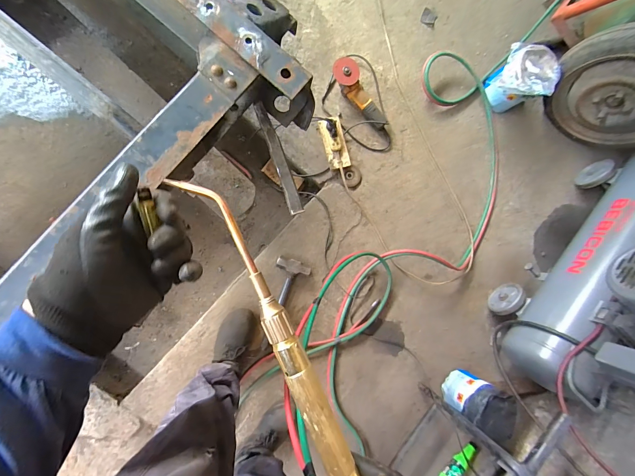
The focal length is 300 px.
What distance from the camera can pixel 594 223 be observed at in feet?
3.654

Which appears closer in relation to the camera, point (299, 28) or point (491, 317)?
point (299, 28)

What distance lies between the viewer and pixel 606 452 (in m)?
1.159

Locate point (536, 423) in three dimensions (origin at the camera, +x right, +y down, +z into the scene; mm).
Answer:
(952, 807, 1305)

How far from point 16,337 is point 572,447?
1.644 m

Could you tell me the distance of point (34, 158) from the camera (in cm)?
110.5

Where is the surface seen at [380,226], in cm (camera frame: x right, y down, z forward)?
(25.7, -4.6, 121.9)

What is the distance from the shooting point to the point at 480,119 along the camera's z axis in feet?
4.199

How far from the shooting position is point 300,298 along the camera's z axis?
1.154 m

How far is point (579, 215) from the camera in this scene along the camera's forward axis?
1.268 meters

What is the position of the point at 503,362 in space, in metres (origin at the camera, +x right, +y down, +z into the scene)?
(0.828, 0.555, 1.338)

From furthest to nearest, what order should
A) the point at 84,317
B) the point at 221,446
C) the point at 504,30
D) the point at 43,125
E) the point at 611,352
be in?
the point at 504,30 → the point at 43,125 → the point at 611,352 → the point at 221,446 → the point at 84,317

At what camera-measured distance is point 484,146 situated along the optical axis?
128.8cm

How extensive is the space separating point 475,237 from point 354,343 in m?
0.683

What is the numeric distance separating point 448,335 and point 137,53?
1709mm

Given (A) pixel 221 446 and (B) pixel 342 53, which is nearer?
(A) pixel 221 446

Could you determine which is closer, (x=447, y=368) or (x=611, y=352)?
(x=611, y=352)

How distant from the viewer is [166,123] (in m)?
0.388

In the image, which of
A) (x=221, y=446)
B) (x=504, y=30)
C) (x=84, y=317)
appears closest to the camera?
(x=84, y=317)

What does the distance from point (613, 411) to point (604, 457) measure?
0.197 m

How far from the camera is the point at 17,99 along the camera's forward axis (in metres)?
1.089

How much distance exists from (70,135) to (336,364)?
1.329 metres

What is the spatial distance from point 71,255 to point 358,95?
1114 millimetres
